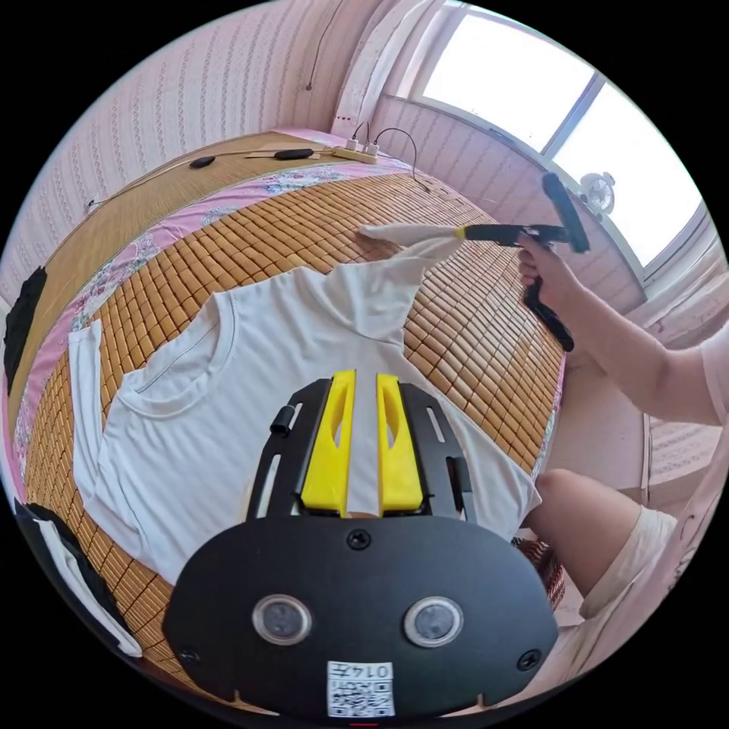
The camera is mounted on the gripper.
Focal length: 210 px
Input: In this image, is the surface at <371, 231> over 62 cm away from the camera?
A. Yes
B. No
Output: B. No
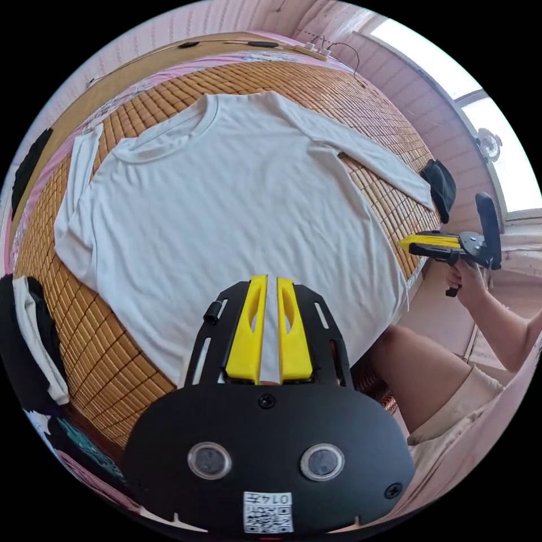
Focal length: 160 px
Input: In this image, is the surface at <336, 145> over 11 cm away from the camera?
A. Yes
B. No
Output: A. Yes
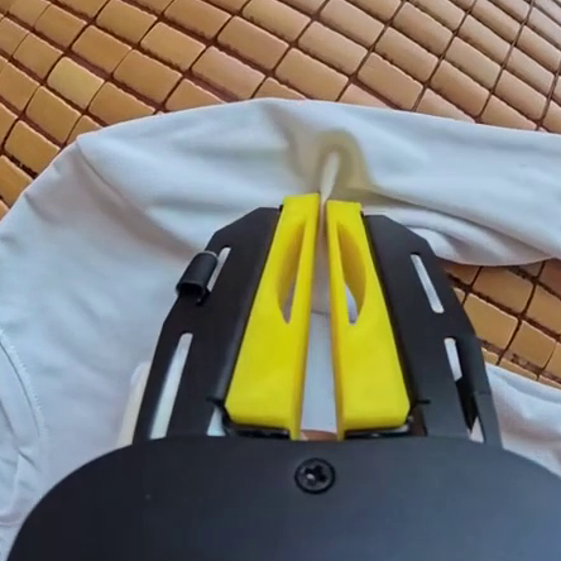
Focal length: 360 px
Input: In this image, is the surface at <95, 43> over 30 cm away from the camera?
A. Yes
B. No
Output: B. No
